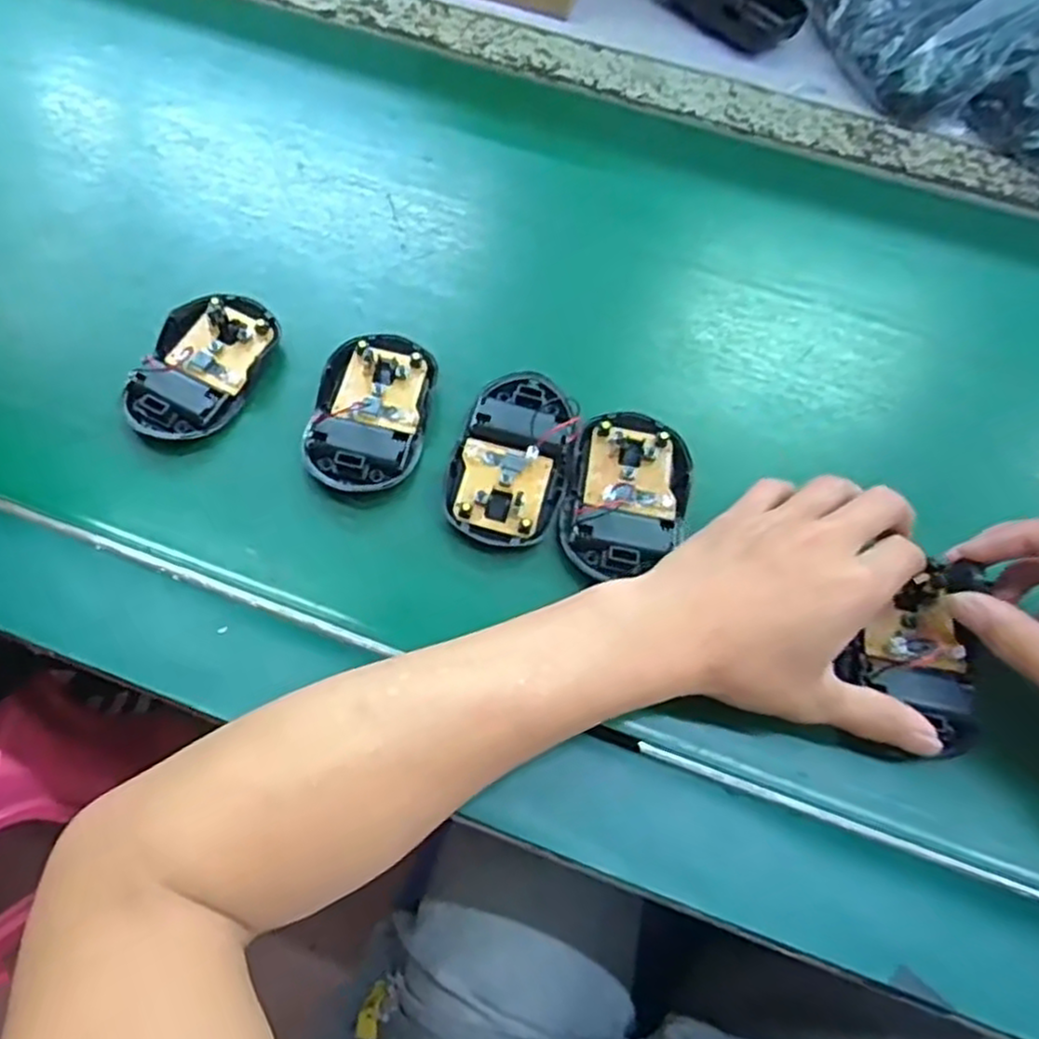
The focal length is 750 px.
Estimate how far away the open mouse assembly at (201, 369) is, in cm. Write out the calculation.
Edges: (246, 297), (154, 442)
Actual size ≈ 9.1 cm
Apparent size = sqrt((246 - 154)^2 + (442 - 297)^2) = 172 px
Depth = focal length * actual size / apparent size = 750 * 9.1 / 172 = 39.7 cm
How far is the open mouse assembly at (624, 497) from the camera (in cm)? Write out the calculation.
Edges: (624, 412), (624, 578)
Actual size ≈ 8.3 cm
Apparent size = 578 - 412 = 166 px
Depth = focal length * actual size / apparent size = 750 * 8.3 / 166 = 37.5 cm
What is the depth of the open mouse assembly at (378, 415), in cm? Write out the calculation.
Edges: (394, 334), (345, 495)
Actual size ≈ 8.8 cm
Apparent size = sqrt((394 - 345)^2 + (495 - 334)^2) = 168 px
Depth = focal length * actual size / apparent size = 750 * 8.8 / 168 = 39.3 cm
